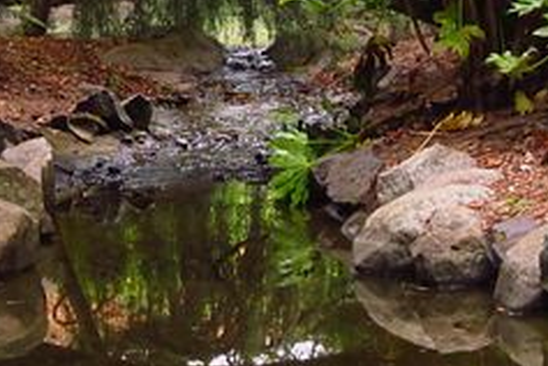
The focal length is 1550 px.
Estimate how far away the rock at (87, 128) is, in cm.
1243.8
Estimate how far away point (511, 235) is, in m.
7.258
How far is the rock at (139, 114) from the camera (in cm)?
1303.9
